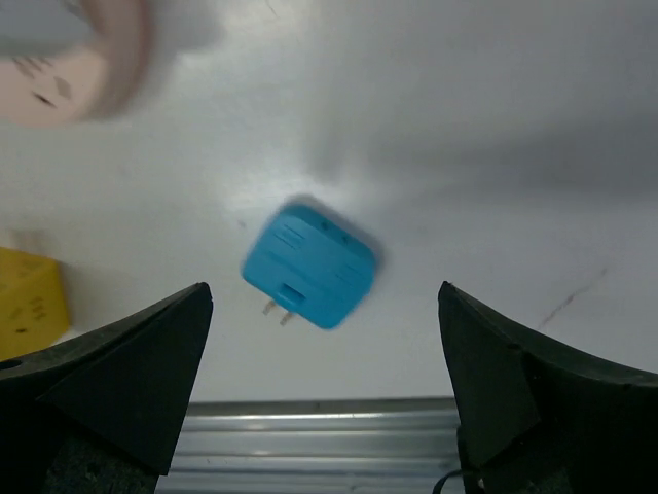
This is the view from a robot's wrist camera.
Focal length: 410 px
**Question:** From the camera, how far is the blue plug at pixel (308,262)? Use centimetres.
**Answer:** 21.1

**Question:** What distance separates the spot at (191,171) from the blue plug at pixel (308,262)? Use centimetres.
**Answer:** 8.1

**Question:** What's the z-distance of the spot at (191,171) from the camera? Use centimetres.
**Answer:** 21.9

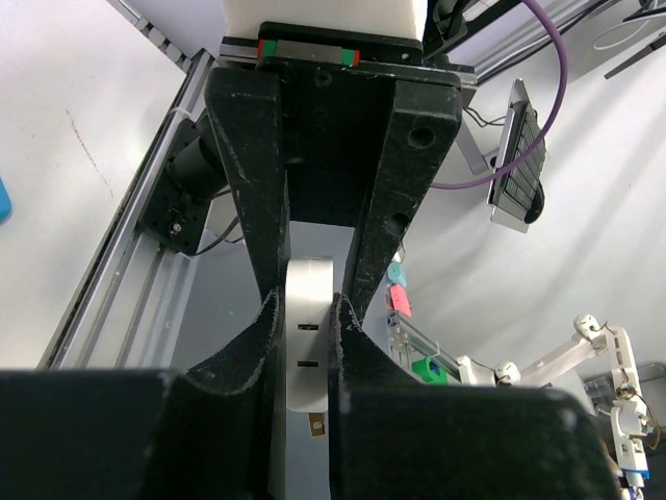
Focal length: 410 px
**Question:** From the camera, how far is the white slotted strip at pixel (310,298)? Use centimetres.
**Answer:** 13.3

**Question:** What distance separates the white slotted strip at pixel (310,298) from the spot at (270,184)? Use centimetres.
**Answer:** 3.9

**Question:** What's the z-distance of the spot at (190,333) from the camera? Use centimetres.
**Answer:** 42.0

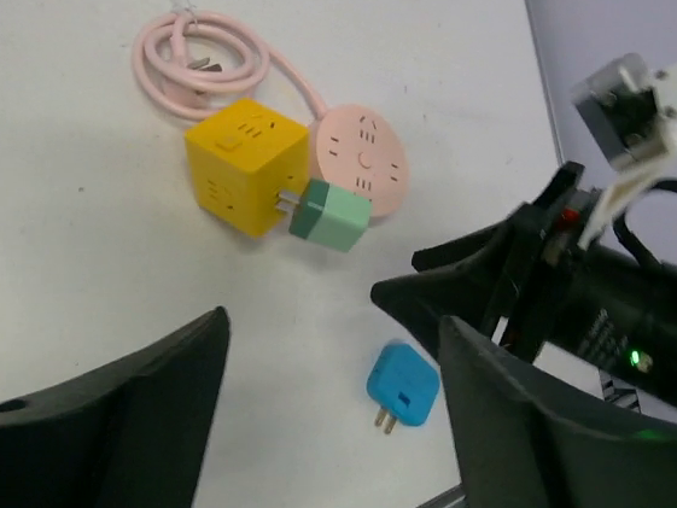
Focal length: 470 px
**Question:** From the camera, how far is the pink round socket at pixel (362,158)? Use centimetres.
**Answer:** 40.3

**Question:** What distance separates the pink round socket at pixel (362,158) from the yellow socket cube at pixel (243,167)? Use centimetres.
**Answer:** 14.7

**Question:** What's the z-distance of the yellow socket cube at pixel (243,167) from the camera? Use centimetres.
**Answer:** 28.1

